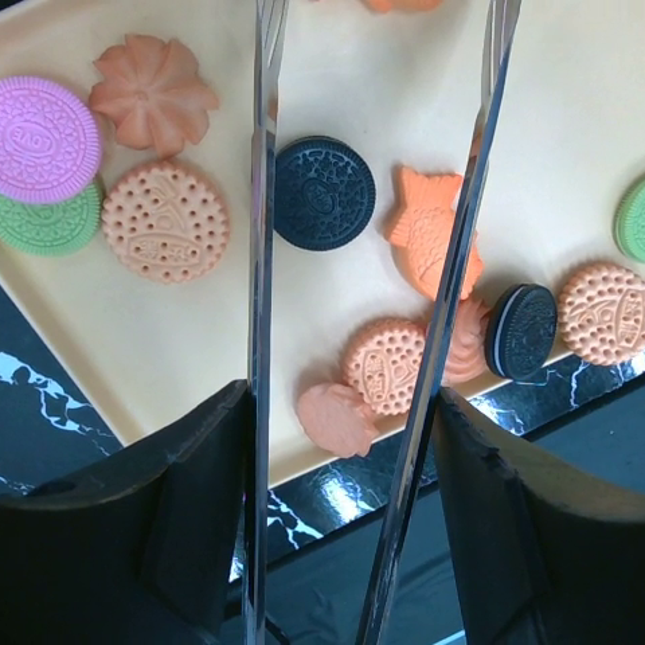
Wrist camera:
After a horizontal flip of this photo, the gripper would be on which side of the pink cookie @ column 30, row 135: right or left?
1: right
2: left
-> 2: left
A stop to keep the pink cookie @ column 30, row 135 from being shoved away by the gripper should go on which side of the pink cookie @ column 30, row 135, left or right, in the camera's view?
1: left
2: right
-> 1: left
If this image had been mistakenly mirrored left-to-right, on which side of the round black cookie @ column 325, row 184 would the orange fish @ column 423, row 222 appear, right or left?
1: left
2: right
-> 1: left
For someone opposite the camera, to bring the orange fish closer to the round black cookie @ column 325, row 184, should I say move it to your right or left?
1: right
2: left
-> 1: right
